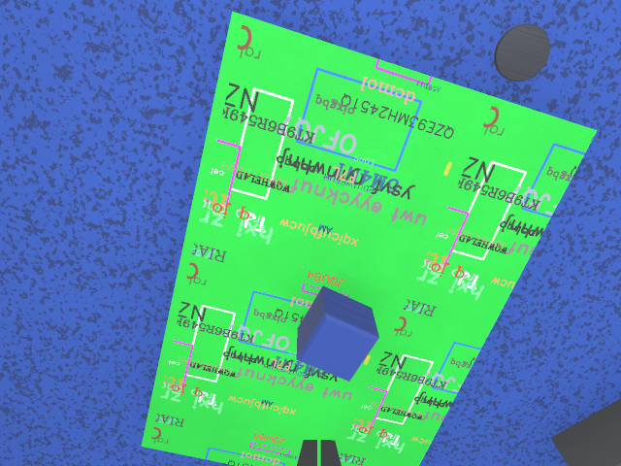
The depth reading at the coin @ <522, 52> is 17 cm.
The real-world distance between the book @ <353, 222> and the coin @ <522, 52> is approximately 9 cm.
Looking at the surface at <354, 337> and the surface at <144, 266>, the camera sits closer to the surface at <354, 337>.
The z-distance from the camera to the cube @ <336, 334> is 17 cm.
